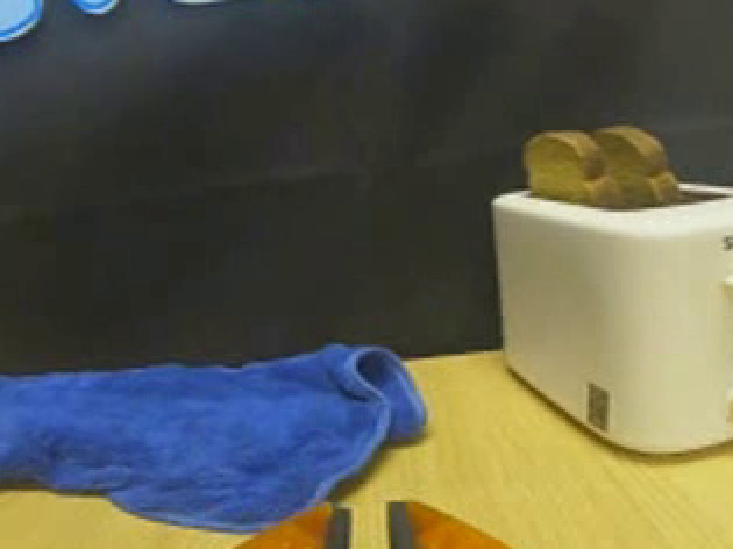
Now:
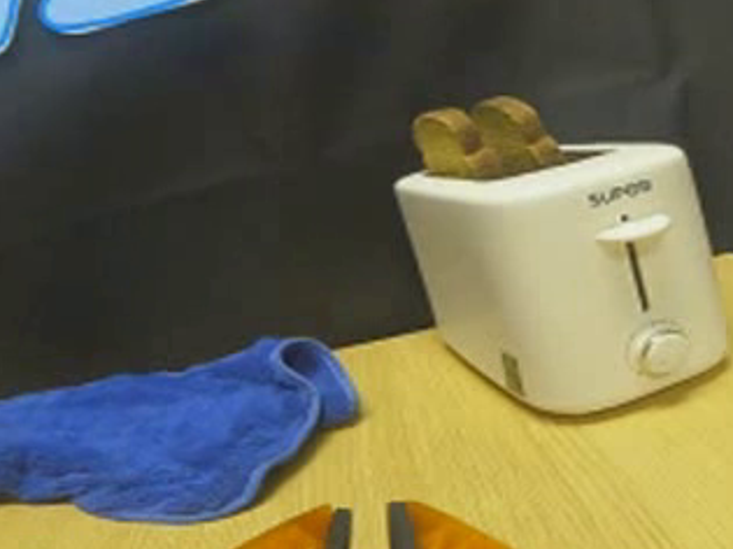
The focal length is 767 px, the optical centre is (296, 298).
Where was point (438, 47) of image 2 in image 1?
[549, 67]
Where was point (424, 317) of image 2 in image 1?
[492, 338]
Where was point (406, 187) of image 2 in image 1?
[506, 205]
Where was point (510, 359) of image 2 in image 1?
[599, 392]
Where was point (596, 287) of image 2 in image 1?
[709, 331]
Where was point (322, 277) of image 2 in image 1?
[393, 285]
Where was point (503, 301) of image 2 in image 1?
[608, 334]
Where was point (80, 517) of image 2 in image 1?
[116, 514]
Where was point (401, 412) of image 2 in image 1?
[468, 434]
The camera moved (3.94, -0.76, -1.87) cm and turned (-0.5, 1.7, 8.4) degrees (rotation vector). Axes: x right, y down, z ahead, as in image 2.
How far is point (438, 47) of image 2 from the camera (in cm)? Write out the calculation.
Same point in image 1: (549, 67)
Lens distortion: too large to triangulate
Estimated depth ≈ 56.4 cm
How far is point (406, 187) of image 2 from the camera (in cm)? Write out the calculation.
Same point in image 1: (506, 205)
Lens distortion: too large to triangulate
Estimated depth ≈ 51.7 cm
